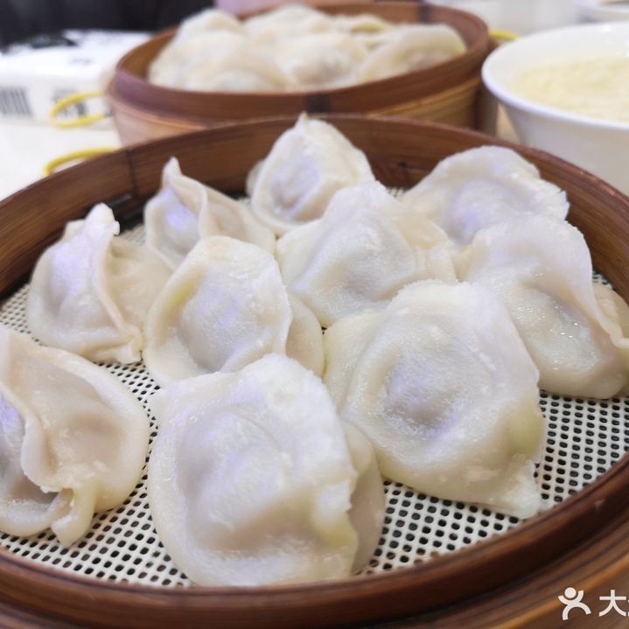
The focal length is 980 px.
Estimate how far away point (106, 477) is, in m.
0.25
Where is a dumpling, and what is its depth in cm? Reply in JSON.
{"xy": [262, 478], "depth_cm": 23.0}
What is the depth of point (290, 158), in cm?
35.7
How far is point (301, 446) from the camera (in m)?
0.23
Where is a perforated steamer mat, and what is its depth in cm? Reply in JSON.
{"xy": [402, 526], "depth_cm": 23.8}
